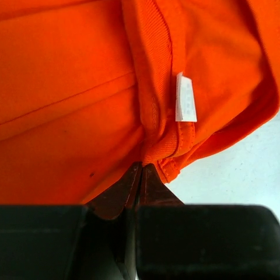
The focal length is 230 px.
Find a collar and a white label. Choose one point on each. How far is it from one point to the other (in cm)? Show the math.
Collar: pixel (154, 70), depth ~ 12.1 cm
White label: pixel (185, 98), depth ~ 13.1 cm
Difference across the image ~ 2.2 cm
Depth difference = 13.1 - 12.1 = 1.0 cm
Distance = sqrt(difference across the image**2 + depth difference**2) = sqrt(2.2**2 + 1.0**2) = 2.4 cm
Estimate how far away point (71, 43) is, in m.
0.115
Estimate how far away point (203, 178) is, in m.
0.211
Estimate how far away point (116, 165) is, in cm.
15.2
